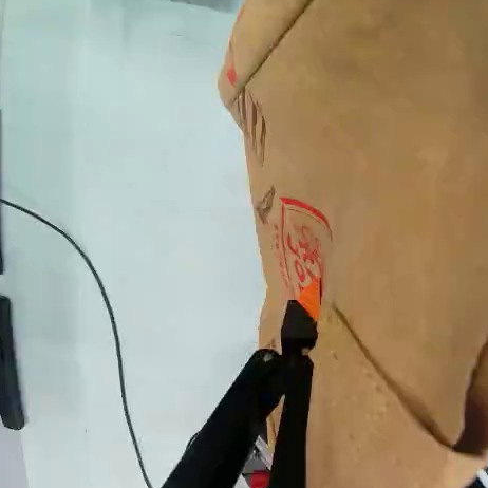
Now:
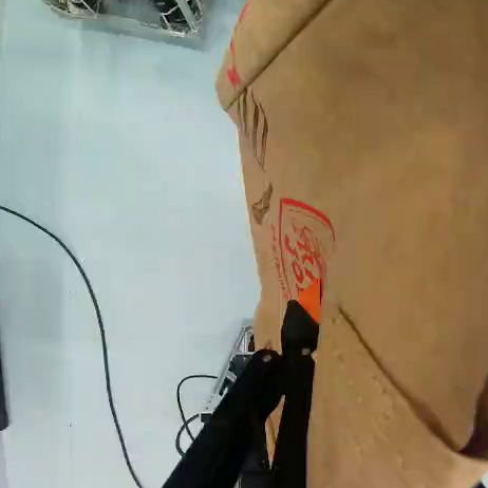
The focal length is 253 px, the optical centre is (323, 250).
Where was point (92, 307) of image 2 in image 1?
[104, 309]
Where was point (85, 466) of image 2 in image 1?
[100, 471]
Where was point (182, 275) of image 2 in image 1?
[201, 281]
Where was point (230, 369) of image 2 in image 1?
hidden
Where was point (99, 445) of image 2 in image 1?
[115, 452]
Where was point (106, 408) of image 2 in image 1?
[121, 416]
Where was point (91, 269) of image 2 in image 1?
[104, 271]
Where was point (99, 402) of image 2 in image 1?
[114, 410]
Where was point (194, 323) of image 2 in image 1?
[214, 335]
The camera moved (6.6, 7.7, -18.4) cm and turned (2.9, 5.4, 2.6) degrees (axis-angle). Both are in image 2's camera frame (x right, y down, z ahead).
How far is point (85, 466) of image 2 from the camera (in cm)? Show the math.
In image 1: (100, 471)
Lens distortion: too large to triangulate
Estimated depth ≈ 111.2 cm
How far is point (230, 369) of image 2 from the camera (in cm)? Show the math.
In image 1: hidden, so can't triangulate
Estimated depth ≈ 70.6 cm
